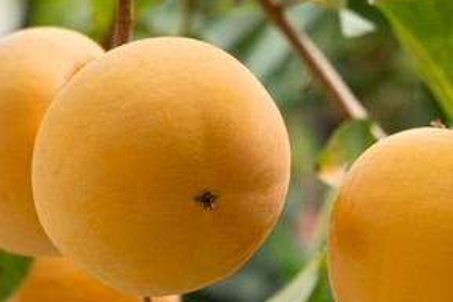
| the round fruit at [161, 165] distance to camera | 46 cm. |
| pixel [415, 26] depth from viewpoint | 67 cm. |
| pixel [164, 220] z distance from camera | 46 cm. |
